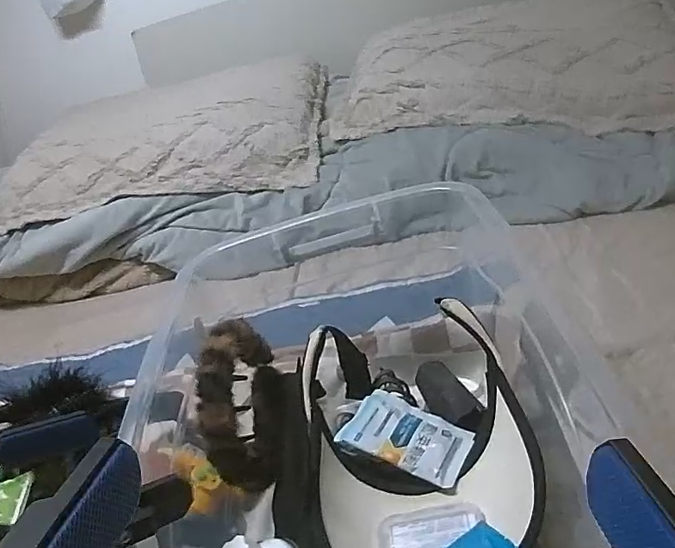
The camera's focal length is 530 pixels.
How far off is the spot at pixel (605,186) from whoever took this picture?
About 746 mm.
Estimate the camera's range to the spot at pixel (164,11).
About 1105 mm.
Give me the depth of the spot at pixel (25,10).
About 1061 mm.
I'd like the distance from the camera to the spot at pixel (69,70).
About 1157 mm.
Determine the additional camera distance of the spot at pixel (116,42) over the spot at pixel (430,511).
About 791 mm.
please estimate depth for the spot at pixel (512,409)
About 353 mm.
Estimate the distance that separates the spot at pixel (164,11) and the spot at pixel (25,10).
About 389 mm.
